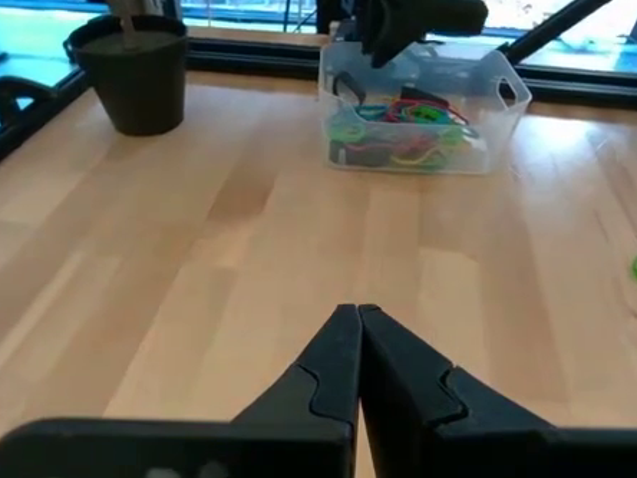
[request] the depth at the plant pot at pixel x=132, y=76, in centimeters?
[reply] 45.9 cm
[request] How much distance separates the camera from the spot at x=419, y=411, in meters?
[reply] 0.062 m
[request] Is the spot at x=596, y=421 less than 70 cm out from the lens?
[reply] yes
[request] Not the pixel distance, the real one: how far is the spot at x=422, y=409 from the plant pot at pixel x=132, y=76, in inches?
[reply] 19.0 in
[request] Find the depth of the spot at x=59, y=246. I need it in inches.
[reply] 15.1 in
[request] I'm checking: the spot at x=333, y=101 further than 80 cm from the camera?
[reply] no
